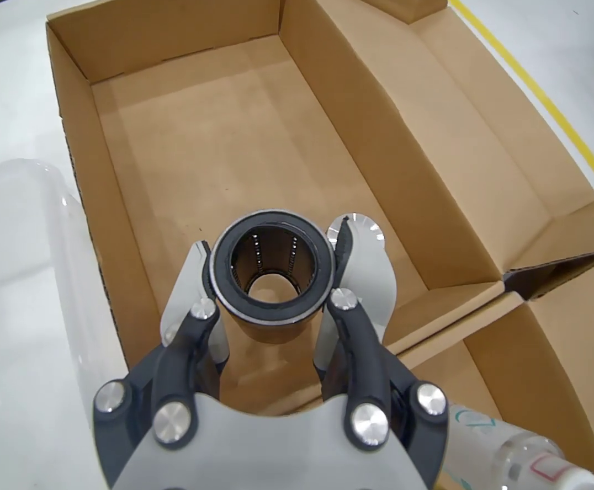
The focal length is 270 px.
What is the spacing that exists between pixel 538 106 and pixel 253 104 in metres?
1.72

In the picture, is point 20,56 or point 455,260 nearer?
point 455,260

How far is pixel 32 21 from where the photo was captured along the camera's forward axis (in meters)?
0.25

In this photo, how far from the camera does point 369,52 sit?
0.21 metres

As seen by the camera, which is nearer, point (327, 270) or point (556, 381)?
point (327, 270)

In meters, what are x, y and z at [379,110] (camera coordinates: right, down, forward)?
(0.062, -0.102, 0.200)

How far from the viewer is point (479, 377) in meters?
0.21

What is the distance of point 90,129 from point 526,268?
1.045 ft

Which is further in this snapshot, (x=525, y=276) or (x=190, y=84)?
(x=190, y=84)

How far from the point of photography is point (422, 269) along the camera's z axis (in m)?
0.22

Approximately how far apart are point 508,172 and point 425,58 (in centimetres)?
15.8

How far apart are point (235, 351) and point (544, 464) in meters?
0.17

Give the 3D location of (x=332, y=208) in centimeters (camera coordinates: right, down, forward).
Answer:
(2.9, -3.2, 23.1)

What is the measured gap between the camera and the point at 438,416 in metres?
0.07

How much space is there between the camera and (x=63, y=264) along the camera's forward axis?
10.8 cm

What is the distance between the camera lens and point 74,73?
0.20 meters

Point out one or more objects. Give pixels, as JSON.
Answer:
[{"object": "black ring-shaped bearing", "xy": [272, 275]}, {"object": "small clear bottle", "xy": [496, 457]}]

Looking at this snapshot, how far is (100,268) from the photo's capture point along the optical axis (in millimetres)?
128
